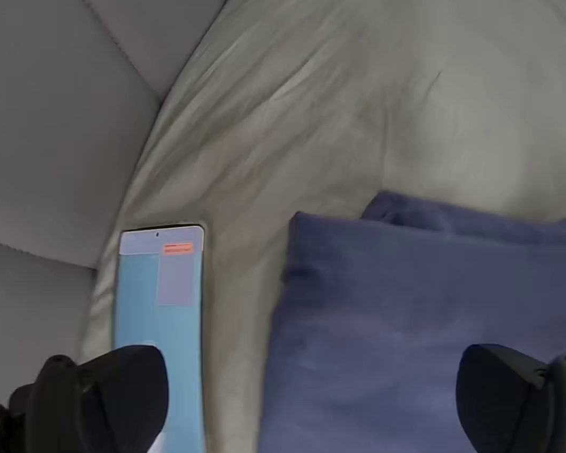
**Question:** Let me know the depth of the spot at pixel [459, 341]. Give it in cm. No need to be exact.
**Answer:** Roughly 15 cm.

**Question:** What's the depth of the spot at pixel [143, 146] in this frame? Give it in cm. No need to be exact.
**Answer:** Roughly 25 cm.

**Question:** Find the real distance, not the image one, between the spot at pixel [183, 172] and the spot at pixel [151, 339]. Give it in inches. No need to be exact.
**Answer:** Roughly 5 in.

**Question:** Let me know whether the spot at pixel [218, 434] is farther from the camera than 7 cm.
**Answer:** Yes.

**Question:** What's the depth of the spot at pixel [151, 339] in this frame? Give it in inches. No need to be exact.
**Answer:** Roughly 7 in.

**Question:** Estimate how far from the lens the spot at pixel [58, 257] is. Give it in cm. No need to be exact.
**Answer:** Roughly 18 cm.

